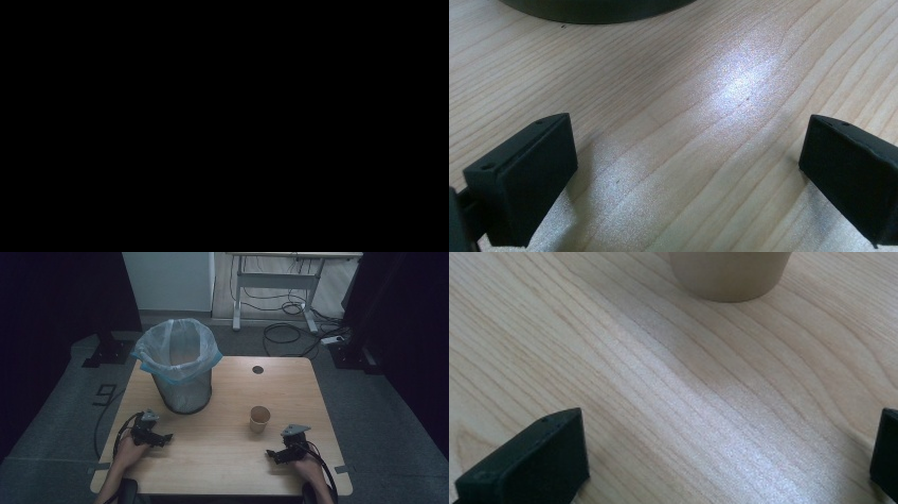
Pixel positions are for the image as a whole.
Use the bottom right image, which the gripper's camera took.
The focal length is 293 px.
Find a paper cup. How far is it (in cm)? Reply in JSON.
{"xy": [729, 265], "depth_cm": 10.8}
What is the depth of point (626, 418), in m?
0.105
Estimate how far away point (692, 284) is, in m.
0.125
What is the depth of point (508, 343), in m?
0.120
